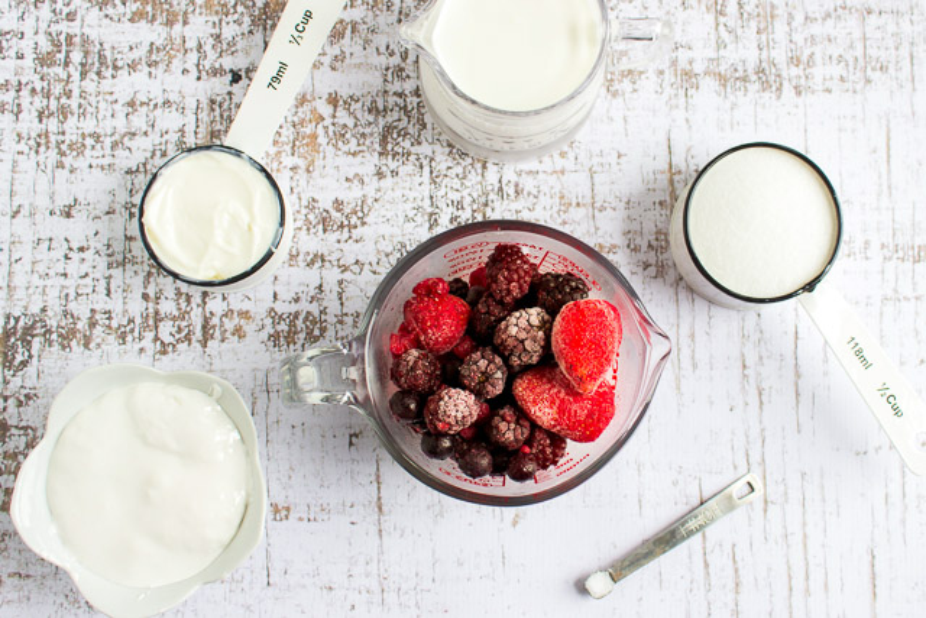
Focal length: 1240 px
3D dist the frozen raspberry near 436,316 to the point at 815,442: 20.0 cm
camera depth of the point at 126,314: 56.5 cm
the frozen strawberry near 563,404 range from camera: 48.1 cm
